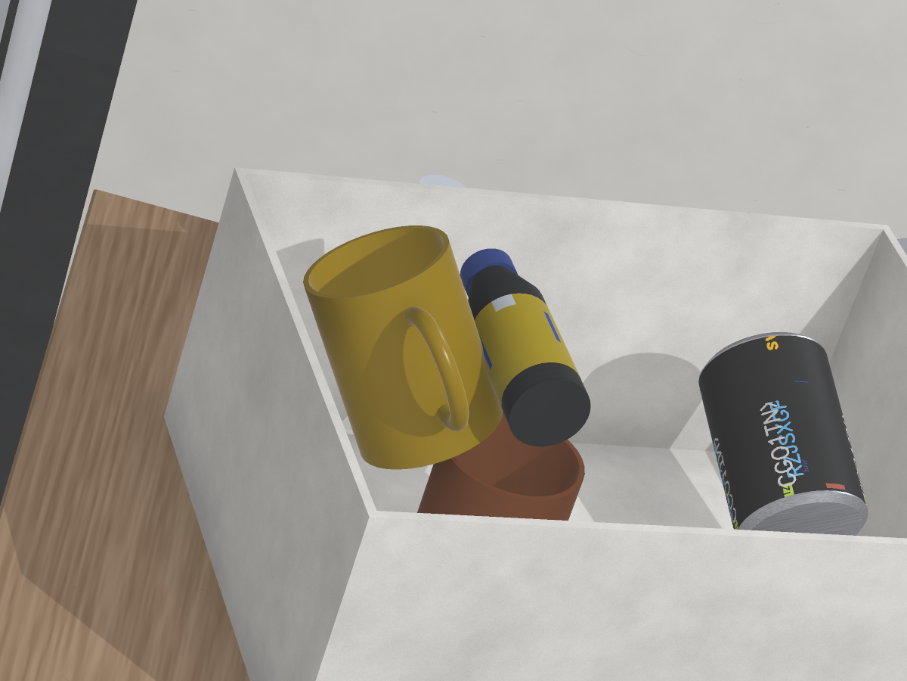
which is nearer, the mug @ 403,346 or point 713,122 mug @ 403,346
Report the point-to-point distance between point 775,256 and point 643,515. I need it in metres. 0.17
Estimate how far from the lens the can @ 781,437 is. I need it in metres. 1.95
Can you tell how far the bottle @ 524,352 is from the camera (metres)? 1.88
Please report the distance between the lens and point 86,61. I need it in metres. 3.91
